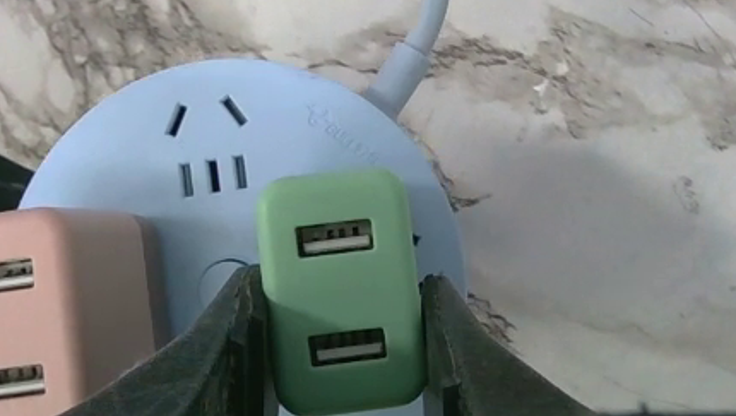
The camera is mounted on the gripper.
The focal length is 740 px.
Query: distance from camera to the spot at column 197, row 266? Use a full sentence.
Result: The camera sees the spot at column 197, row 266 at a depth of 167mm.
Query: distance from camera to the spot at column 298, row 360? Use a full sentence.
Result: The camera sees the spot at column 298, row 360 at a depth of 122mm.
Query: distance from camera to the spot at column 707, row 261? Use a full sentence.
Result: The camera sees the spot at column 707, row 261 at a depth of 233mm.
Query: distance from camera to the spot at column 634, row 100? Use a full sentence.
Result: The camera sees the spot at column 634, row 100 at a depth of 244mm.
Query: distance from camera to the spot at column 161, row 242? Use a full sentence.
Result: The camera sees the spot at column 161, row 242 at a depth of 168mm.
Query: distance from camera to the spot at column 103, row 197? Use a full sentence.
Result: The camera sees the spot at column 103, row 197 at a depth of 171mm.
